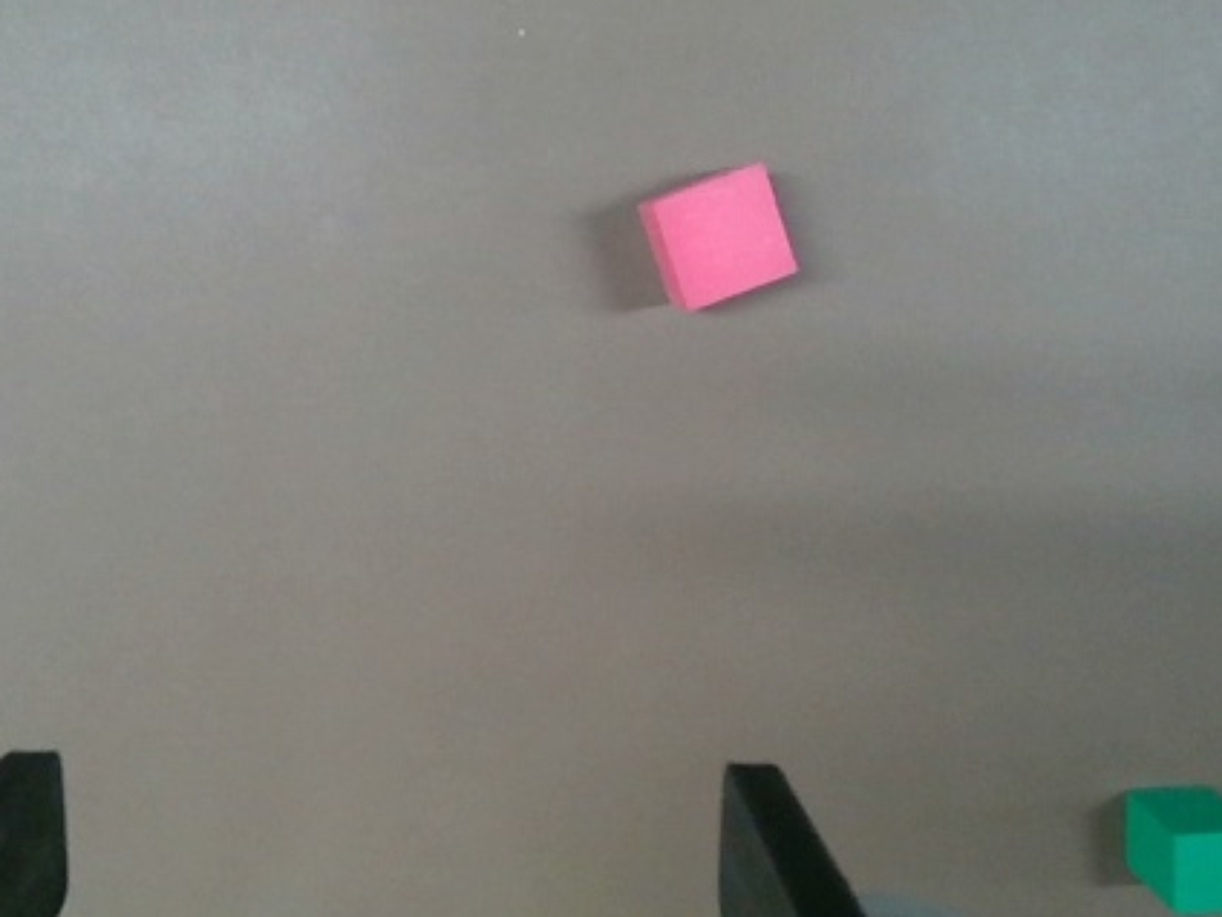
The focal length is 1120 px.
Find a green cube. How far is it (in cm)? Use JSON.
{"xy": [1197, 846], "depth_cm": 62.3}
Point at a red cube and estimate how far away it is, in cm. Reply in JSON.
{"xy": [719, 240], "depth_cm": 56.9}
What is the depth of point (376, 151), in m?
0.626
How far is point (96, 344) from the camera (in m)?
0.650
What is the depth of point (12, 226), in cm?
64.1
